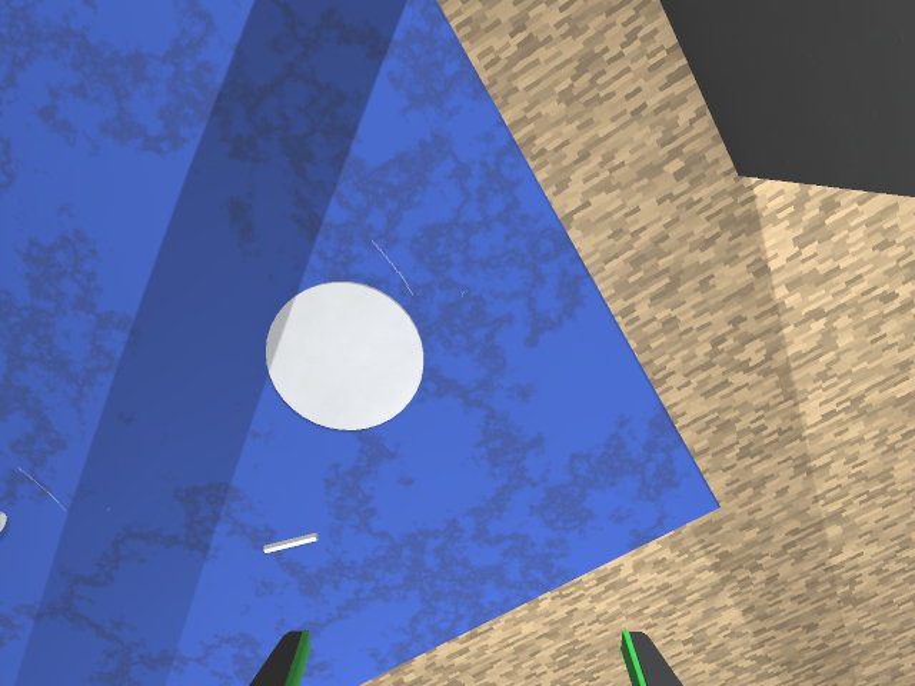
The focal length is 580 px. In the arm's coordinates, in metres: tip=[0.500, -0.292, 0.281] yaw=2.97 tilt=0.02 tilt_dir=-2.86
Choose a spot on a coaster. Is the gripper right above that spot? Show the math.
Coaster: at (345, 355)
Spot straight below the gripper: (457, 311)
Error right in the picture ≈ -0.069 m
Error up in the picture ≈ -0.026 m
Picture right, in the arm's axes = (cos(yaw), sin(yaw)) = (cos(2.97), sin(2.97)) = (-0.985, 0.171)
Picture up, in the arm's axes = (-sin(yaw), cos(yaw)) = (-0.171, -0.985)
Move = error right × picture right + error up × picture up = -0.069 × (-0.985, 0.171) + (-0.026) × (-0.171, -0.985) = (0.072, 0.014) m
Target = tip + move = (0.500, -0.292) + (0.072, 0.014) = (0.572, -0.278) m
Length of the move = √(0.072² + 0.014²) = 0.073 m
Lined up (within 0.02 m)? 0.073 ≥ 0.02, so no
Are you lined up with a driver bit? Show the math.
Driver bit: at (290, 542)
Spot straight below the gripper: (457, 311)
Error right in the picture ≈ -0.116 m
Error up in the picture ≈ -0.162 m
Picture right, in the arm's axes = (cos(yaw), sin(yaw)) = (cos(2.97), sin(2.97)) = (-0.985, 0.171)
Picture up, in the arm's axes = (-sin(yaw), cos(yaw)) = (-0.171, -0.985)
Move = error right × picture right + error up × picture up = -0.116 × (-0.985, 0.171) + (-0.162) × (-0.171, -0.985) = (0.142, 0.140) m
Target = tip + move = (0.500, -0.292) + (0.142, 0.140) = (0.642, -0.152) m
Length of the move = √(0.142² + 0.140²) = 0.199 m
Lined up (within 0.02 m)? 0.199 ≥ 0.02, so no
